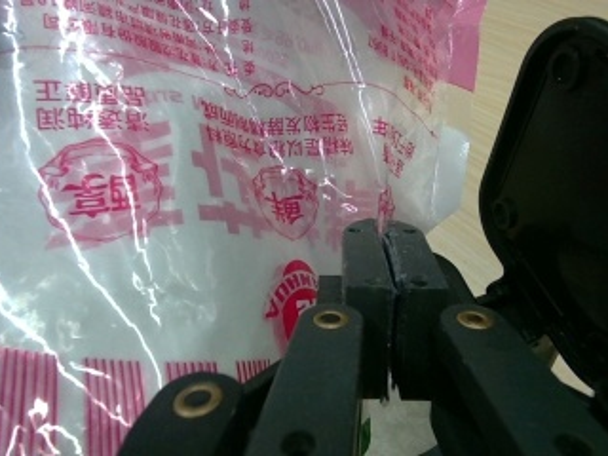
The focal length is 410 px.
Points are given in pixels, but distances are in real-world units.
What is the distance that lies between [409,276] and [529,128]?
6.0cm

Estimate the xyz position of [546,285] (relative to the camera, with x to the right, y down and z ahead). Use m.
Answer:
(0.070, 0.017, 0.113)

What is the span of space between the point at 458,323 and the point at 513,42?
392mm

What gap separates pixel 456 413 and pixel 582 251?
0.194 ft

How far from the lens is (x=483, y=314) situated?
6.9 centimetres

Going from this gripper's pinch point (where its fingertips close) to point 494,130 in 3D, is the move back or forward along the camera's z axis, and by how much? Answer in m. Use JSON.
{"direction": "forward", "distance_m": 0.187}

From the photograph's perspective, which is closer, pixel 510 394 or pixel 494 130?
pixel 510 394

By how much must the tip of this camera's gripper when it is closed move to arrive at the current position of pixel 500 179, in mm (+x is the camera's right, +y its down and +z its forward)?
(42, -22, 13)

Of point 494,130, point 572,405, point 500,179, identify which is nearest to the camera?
point 572,405

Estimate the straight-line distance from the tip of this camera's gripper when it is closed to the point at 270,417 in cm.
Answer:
6.6

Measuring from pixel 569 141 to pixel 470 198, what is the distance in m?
0.176

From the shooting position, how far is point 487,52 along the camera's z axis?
0.364 m

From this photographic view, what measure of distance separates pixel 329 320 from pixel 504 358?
0.097ft

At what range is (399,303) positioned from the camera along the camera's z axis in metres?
0.079

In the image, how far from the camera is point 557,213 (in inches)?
4.03

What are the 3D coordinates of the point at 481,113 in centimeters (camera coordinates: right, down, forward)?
(14.1, -9.1, 31.3)

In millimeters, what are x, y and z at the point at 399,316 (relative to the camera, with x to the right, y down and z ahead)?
(19, 17, 79)

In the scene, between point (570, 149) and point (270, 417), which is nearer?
point (270, 417)

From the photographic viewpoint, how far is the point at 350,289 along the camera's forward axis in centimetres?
8.0

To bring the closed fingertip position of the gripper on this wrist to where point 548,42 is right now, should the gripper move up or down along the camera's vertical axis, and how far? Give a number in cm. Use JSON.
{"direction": "up", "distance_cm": 5.0}

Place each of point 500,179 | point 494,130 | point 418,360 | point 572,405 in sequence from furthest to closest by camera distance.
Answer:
point 494,130, point 500,179, point 418,360, point 572,405

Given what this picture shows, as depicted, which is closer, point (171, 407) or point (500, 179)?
point (171, 407)

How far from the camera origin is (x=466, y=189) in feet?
0.881

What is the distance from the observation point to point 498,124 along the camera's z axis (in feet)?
0.988

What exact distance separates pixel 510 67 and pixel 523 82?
0.291m

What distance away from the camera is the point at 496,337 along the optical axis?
2.49 inches

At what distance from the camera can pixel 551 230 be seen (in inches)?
4.17
